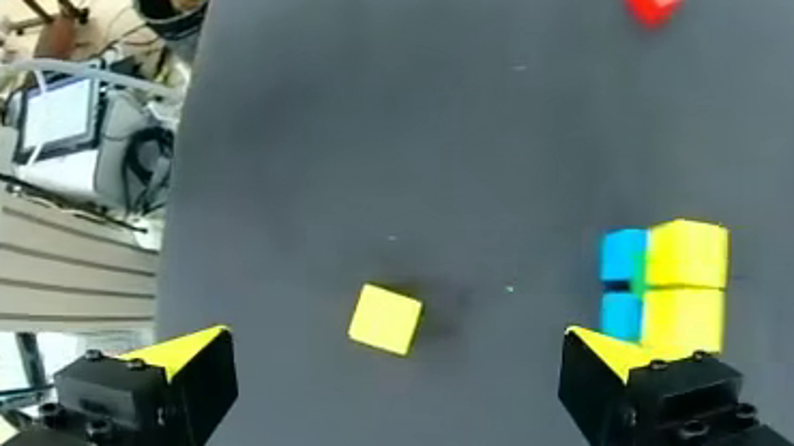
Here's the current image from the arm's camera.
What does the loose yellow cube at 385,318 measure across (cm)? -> Around 3.3 cm, I'd say.
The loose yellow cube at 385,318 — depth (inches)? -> It's roughly 9.0 in from the lens.
